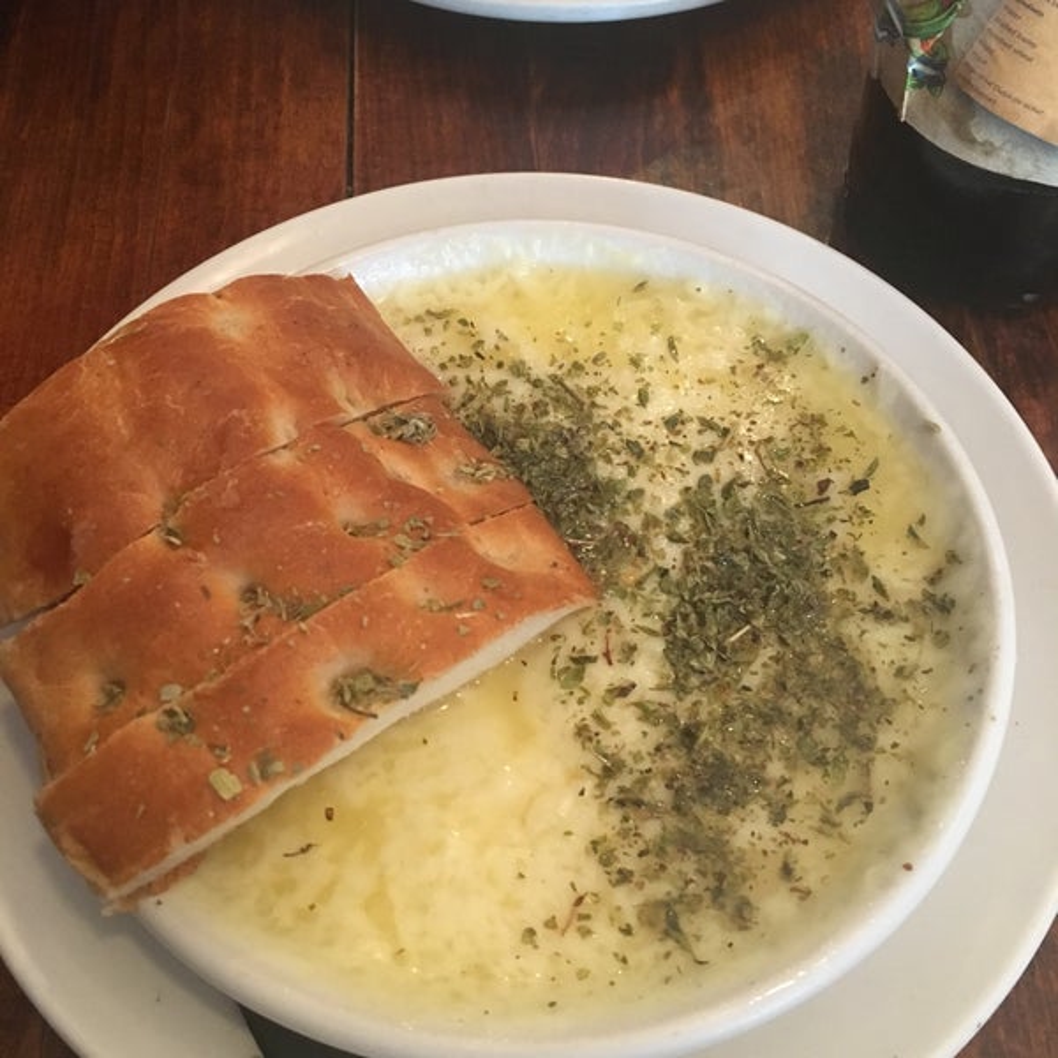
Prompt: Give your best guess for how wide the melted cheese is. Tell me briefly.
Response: The estimated width of the melted cheese is 15.6 cm.

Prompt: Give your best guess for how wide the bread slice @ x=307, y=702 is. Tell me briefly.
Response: The estimated width of the bread slice @ x=307, y=702 is 2.5 cm.

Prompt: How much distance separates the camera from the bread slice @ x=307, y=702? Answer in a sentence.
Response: The distance from the camera to the bread slice @ x=307, y=702 is 34.3 cm.

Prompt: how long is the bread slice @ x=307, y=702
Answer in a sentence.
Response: The overall length of the bread slice @ x=307, y=702 works out to 10.9 cm.

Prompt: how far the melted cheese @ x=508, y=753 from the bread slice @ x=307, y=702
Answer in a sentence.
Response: From the melted cheese @ x=508, y=753 to the bread slice @ x=307, y=702 it is 4.9 cm.

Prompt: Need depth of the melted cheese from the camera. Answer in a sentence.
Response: The picture puts the melted cheese at a depth of 37.2 cm.

